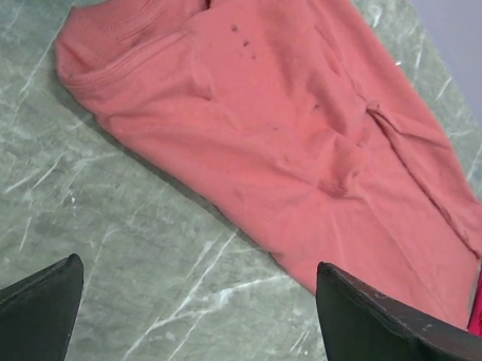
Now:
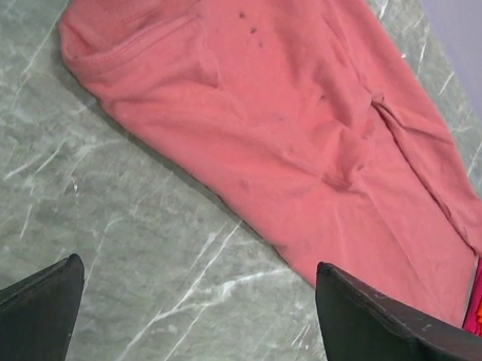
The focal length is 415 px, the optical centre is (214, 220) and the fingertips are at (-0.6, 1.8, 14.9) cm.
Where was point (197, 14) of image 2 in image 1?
[189, 29]
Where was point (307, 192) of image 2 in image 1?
[302, 200]
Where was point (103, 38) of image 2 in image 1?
[97, 56]
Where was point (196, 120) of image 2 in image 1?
[190, 133]
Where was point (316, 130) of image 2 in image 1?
[311, 138]
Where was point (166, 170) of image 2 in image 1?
[162, 181]
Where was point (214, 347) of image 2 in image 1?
[211, 354]
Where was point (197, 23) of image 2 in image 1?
[189, 39]
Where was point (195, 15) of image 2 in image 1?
[187, 31]
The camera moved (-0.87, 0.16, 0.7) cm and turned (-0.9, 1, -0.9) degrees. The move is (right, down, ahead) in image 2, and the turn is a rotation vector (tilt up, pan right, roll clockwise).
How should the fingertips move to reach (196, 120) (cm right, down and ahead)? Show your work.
Same point in image 1: (190, 133)
Lens distortion: small
Corrected for the turn = (190, 133) rotated by (0.9, -1, 0.9) degrees = (184, 126)
Disparity in x = 184 - 196 = -12 px
Pixels from centre = 184 - 214 = -30 px
Depth = (focal length * move right - pixels from centre * move ahead) / disparity = (415 * (-0.87) - (-30) * 0.7) / (-12) = (-361.05 - (-21)) / (-12) = -340.05 / (-12) = 28.3 cm
Right of the camera = (x - centre x) * depth / focal length = (196 - 214) * 28.3 / 415 = -1.2 cm
Down from the camera = (y - centre y) * depth / focal length = (120 - 220) * 28.3 / 415 = -6.8 cm
Offset = (right, down, depth) - fingertips = (-1.2, -6.8, 28.3) - (-0.6, 1.8, 14.9) = (-0.6, -8.6, 13.4) cm
If I closed now, would that point be between the fingertips? no
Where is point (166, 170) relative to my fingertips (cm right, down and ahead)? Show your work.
Same point in image 1: (162, 181)
Lens distortion: small, but the parallax is too slight for a reliable depth
Depth by eye ~ 28.9 cm
Right of the camera = (x - centre x) * depth / focal length = (166 - 214) * 28.9 / 415 = -3.3 cm
Down from the camera = (y - centre y) * depth / focal length = (170 - 220) * 28.9 / 415 = -3.5 cm
Offset = (right, down, depth) - fingertips = (-3.3, -3.5, 28.9) - (-0.6, 1.8, 14.9) = (-2.7, -5.3, 14.0) cm
If I closed now, would that point be between the fingertips? no
